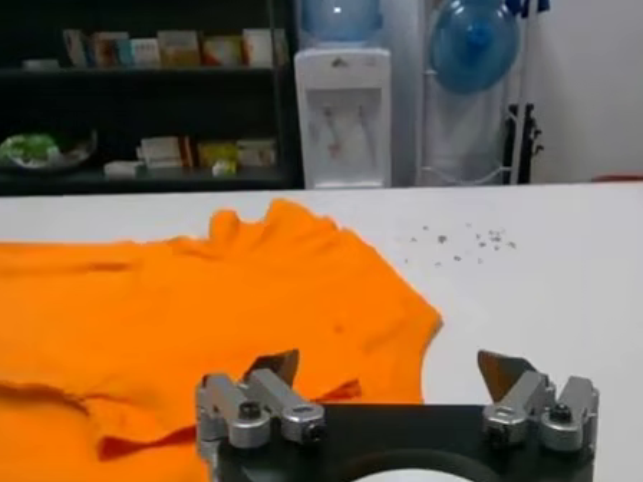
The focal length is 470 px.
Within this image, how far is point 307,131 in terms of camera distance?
5.128 feet

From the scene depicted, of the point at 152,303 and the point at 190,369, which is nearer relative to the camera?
the point at 190,369

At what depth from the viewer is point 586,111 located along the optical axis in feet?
5.810

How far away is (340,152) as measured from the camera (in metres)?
1.601

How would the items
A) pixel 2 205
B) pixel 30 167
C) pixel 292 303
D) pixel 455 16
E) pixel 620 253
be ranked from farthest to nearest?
pixel 30 167
pixel 455 16
pixel 2 205
pixel 620 253
pixel 292 303

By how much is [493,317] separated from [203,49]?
5.587ft

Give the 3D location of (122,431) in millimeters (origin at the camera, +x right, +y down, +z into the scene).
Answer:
(-113, 109, 279)

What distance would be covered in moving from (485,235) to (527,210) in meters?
0.091

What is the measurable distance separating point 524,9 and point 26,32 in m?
1.824

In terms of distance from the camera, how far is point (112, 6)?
6.047 feet

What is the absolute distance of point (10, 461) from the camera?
0.880ft

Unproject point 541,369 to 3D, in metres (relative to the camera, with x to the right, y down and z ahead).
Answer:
(0.146, 0.085, 0.296)

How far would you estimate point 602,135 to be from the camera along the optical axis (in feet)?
5.901

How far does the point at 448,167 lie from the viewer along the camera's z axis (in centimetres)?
192.6

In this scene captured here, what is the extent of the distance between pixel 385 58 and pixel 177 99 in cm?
91.7

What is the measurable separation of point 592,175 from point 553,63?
0.498 metres

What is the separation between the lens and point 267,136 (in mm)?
1953

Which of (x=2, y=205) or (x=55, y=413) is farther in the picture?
(x=2, y=205)

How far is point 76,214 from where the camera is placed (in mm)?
600

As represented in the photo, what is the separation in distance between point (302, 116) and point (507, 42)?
0.657 meters

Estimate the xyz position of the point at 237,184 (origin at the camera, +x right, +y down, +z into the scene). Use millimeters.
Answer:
(-301, -206, 1757)

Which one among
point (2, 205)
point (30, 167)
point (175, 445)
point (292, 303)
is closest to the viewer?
point (175, 445)

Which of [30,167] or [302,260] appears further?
[30,167]
